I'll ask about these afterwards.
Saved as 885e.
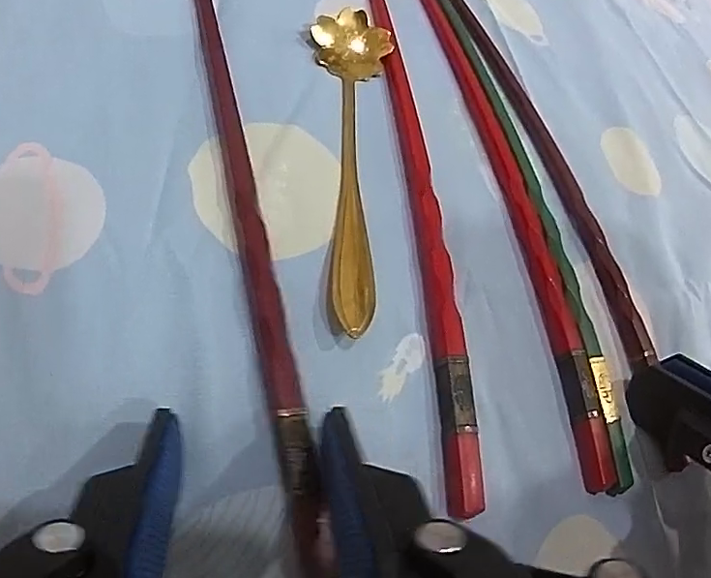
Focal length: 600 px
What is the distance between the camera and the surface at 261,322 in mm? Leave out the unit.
140

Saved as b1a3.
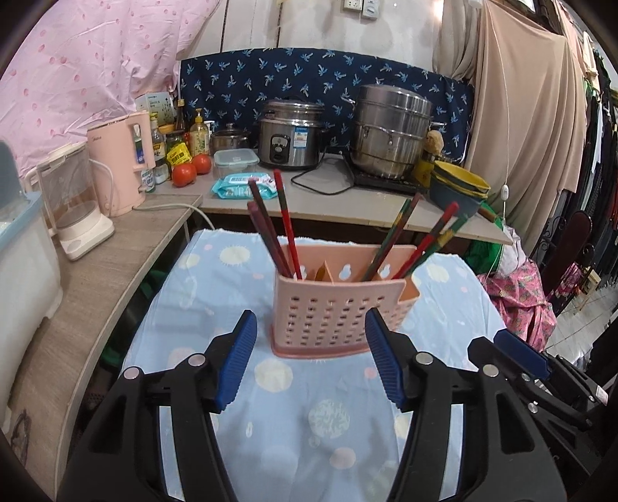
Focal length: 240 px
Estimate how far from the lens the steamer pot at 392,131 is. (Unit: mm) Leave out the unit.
657

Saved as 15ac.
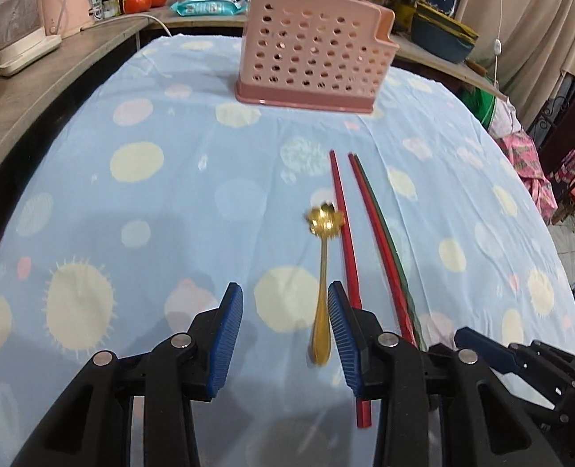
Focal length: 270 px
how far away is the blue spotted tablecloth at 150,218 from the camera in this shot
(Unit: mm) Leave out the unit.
188

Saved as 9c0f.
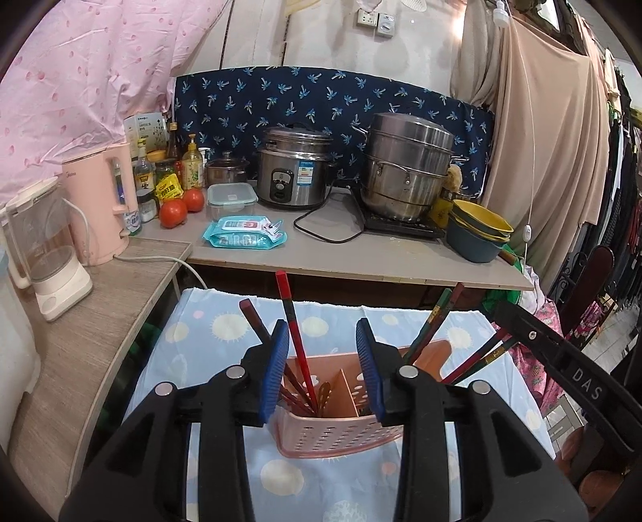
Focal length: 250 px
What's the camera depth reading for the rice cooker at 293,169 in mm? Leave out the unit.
710

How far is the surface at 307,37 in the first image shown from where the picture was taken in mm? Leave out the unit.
194

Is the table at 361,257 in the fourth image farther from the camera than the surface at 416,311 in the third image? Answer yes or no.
Yes.

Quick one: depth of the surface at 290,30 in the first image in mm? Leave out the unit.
193

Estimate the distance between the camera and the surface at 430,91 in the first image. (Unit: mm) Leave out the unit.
201

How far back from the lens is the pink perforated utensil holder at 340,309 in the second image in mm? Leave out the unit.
249

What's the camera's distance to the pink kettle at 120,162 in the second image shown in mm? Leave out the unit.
406

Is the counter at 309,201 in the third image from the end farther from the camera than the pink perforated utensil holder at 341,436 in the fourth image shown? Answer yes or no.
Yes.

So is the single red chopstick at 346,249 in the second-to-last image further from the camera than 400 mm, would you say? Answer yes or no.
No.

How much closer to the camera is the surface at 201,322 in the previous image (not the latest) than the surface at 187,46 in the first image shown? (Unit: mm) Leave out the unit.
82

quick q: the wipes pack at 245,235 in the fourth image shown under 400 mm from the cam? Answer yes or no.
No.

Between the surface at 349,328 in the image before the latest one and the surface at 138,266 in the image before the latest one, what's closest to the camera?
surface at 349,328 in the image before the latest one

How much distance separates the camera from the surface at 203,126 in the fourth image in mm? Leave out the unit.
881

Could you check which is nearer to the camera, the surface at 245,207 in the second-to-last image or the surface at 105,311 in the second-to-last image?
surface at 105,311 in the second-to-last image

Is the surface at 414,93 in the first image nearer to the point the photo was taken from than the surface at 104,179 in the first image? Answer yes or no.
No.

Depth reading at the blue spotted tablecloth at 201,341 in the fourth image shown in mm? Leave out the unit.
343

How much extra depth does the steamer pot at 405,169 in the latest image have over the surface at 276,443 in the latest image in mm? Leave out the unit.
396

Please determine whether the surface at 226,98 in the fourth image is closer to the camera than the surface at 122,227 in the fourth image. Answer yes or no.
No.

